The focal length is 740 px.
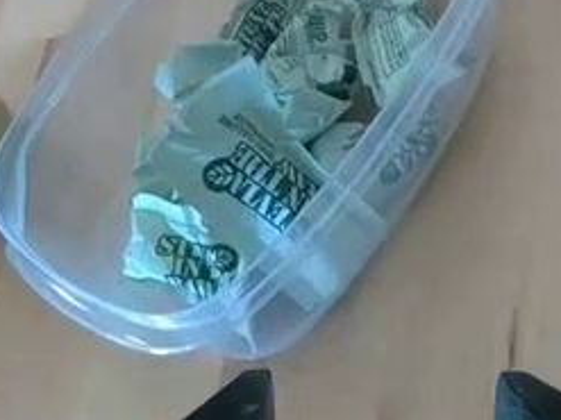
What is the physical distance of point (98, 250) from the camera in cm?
22.0

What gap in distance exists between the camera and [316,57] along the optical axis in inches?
8.19

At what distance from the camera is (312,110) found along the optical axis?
19.5 centimetres

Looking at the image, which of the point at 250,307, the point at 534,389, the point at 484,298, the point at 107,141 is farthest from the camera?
the point at 107,141

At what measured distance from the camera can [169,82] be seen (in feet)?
0.689

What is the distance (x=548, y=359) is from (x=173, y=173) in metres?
0.097

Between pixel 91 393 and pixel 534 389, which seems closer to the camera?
pixel 534 389

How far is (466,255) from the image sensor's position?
186 mm

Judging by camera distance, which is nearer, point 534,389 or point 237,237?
point 534,389

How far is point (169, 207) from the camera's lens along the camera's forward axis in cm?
20.8

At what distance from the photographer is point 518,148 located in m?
0.195

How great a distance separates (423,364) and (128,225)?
0.100m

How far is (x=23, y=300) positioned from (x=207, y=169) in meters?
0.094

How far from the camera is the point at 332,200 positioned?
0.154 m

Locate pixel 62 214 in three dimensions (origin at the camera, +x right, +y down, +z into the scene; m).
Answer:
(-0.062, 0.002, 0.213)

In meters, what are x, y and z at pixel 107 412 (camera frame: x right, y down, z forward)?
(-0.047, 0.056, 0.201)

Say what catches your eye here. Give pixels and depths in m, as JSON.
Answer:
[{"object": "bin", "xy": [271, 110], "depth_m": 0.178}]

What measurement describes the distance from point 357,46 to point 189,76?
0.156 ft
